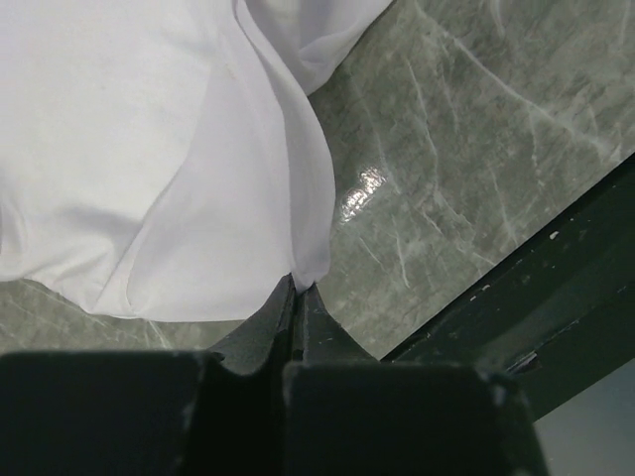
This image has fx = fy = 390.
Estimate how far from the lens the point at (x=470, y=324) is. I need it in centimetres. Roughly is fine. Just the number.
27

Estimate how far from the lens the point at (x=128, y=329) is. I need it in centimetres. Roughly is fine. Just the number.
28

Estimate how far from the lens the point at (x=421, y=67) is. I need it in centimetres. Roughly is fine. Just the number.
21

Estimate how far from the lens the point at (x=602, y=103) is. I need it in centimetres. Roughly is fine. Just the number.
21

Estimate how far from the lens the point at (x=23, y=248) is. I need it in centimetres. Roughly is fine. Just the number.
26

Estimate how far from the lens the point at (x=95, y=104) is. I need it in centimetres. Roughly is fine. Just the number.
22

